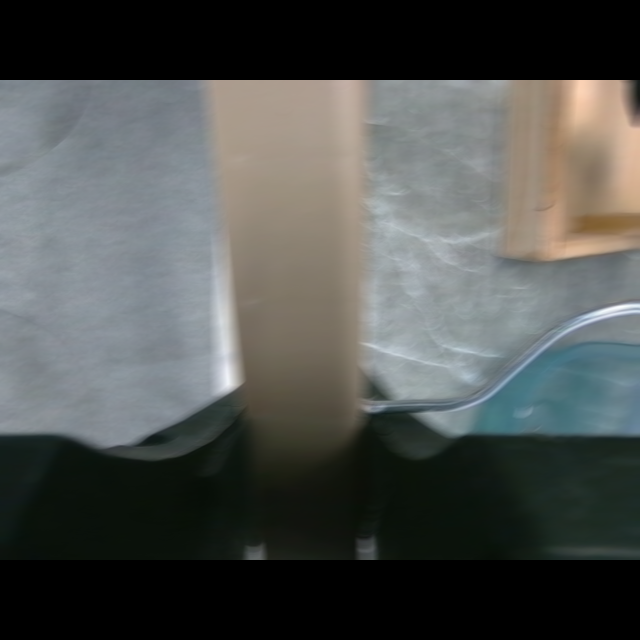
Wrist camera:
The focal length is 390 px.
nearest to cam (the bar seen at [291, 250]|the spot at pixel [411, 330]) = the bar seen at [291, 250]
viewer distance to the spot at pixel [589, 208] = 39.8 cm
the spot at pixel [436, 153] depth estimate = 33.4 cm
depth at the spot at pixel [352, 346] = 8.1 cm
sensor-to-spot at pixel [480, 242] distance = 37.2 cm
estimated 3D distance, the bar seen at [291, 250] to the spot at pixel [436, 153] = 30.6 cm
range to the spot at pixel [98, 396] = 28.6 cm
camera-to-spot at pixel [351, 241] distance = 7.4 cm
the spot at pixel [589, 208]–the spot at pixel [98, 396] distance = 48.1 cm
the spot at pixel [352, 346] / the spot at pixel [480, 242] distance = 33.3 cm
